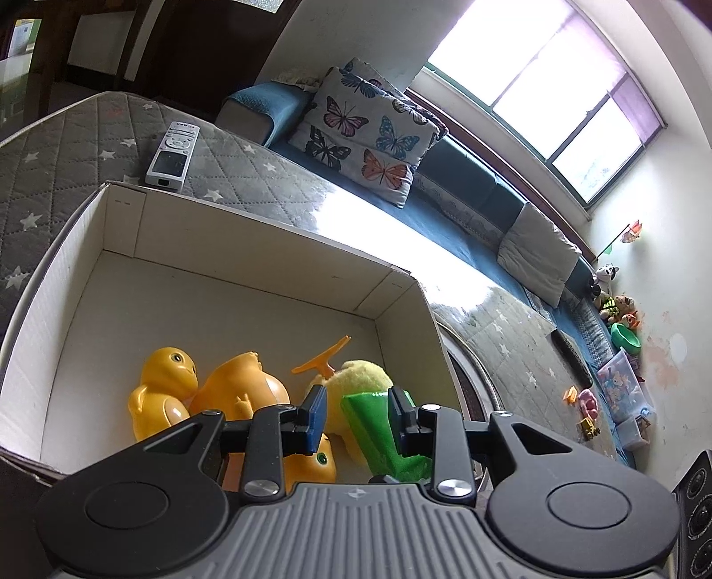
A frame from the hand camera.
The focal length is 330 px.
the grey star-quilted cover near <267, 187> z distance from camera (centimetres) ... 40.3
the white cardboard box near <232, 267> z distance from camera (centimetres) ... 25.5
the butterfly cushion near <370, 134> z distance from camera (centimetres) ... 135.6
the yellow plush toy near <361, 379> z distance from camera (centimetres) ... 20.9
the green wrapped packet near <378, 428> z distance from camera (centimetres) ... 15.7
the white remote near <174, 154> z distance from camera (centimetres) ... 31.7
the point at <384, 286> camera distance (centimetres) ... 30.6
distance from camera to the point at <91, 349> (centimetres) ... 16.5
